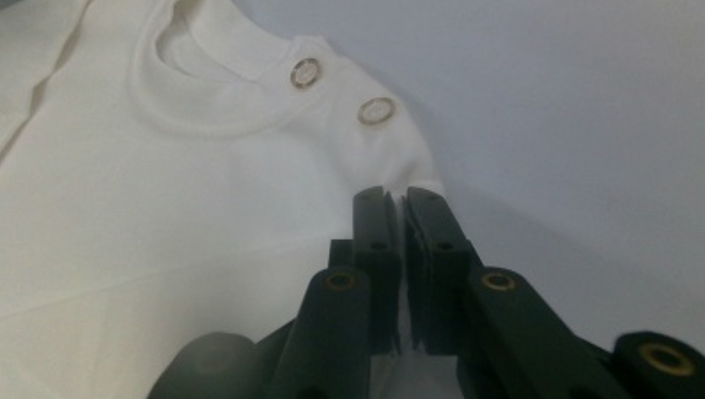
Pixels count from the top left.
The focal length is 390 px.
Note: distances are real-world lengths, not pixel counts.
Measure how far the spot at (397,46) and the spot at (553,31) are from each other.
around 5.2 cm
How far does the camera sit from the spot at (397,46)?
around 13.1 cm
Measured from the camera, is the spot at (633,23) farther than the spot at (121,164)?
nope
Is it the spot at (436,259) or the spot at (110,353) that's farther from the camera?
the spot at (110,353)
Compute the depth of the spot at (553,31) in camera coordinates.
around 12.6 cm
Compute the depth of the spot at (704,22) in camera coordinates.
around 11.7 cm
